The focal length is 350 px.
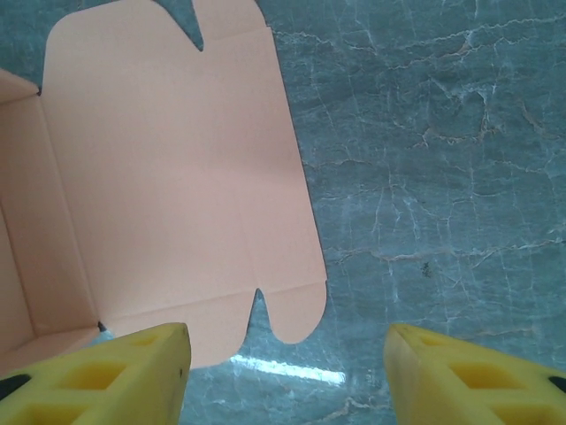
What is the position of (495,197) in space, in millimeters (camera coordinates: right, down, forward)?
(118, -7, 193)

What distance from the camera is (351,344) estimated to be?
202 mm

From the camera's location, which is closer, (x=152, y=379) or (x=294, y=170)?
(x=152, y=379)

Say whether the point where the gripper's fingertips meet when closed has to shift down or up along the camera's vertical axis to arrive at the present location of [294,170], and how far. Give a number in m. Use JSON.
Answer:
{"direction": "up", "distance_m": 0.058}

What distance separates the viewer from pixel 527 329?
0.196 m

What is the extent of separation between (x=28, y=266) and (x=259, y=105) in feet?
0.563

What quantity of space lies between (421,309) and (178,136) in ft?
0.567

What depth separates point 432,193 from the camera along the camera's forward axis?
0.195 metres

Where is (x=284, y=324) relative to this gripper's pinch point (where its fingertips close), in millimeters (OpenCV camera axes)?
(-2, 32, 110)

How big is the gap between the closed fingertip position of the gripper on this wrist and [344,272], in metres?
0.112

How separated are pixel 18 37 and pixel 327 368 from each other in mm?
267

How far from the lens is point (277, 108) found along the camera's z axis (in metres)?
0.197

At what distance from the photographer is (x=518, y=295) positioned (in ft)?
0.641

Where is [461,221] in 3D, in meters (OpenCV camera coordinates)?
(0.099, 0.007, 0.195)

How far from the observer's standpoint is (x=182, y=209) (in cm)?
20.3

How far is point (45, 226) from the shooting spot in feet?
0.682

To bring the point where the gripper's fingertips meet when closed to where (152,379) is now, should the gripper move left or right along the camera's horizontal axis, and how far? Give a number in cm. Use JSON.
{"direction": "left", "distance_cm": 2.8}

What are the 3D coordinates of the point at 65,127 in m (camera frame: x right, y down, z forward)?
(-0.132, -0.049, 0.204)

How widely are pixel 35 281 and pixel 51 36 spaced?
146 millimetres

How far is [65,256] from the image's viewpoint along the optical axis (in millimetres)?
208

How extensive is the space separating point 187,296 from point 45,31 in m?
0.176

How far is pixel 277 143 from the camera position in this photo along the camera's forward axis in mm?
198

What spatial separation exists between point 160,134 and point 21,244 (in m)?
0.111
